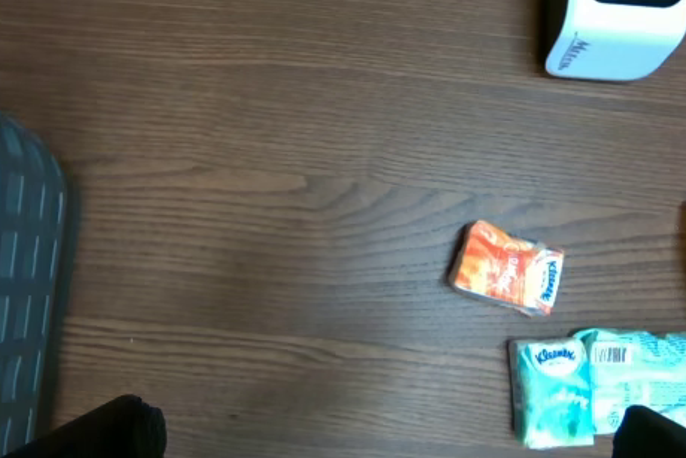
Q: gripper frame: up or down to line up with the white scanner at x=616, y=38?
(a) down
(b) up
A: b
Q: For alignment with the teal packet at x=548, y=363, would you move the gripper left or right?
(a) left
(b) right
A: b
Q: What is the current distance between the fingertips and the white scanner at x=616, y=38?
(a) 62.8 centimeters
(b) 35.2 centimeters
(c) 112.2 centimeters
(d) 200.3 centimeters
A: b
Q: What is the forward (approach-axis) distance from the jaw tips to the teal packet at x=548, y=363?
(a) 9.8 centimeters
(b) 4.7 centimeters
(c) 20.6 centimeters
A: c
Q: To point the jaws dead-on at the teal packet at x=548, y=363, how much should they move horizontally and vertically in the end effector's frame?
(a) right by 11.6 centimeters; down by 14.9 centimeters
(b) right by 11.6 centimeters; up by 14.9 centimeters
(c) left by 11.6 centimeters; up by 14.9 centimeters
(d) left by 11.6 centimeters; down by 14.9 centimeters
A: a
